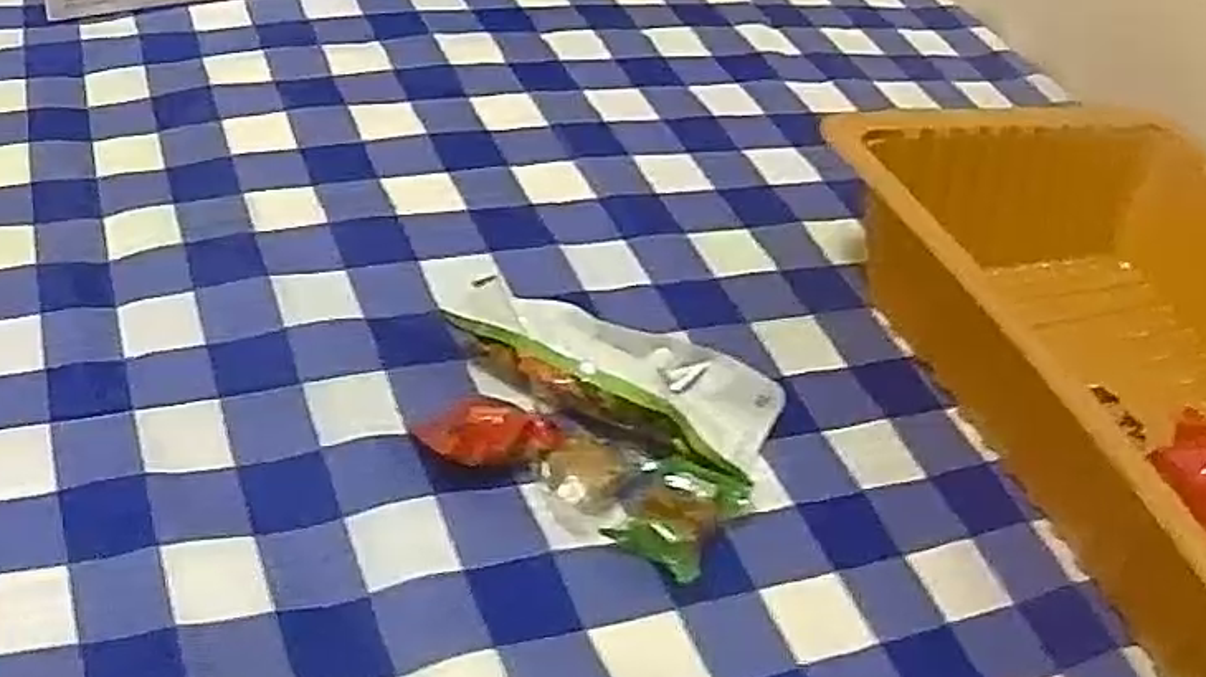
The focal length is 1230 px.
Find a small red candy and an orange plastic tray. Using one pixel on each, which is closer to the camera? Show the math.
Small red candy: at (478, 433), depth ≈ 36.0 cm
Orange plastic tray: at (1048, 253), depth ≈ 49.5 cm
Comparison: 36.0 < 49.5
Answer: small red candy
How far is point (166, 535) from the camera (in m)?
0.34
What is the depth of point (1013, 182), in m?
0.47
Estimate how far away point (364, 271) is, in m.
0.43
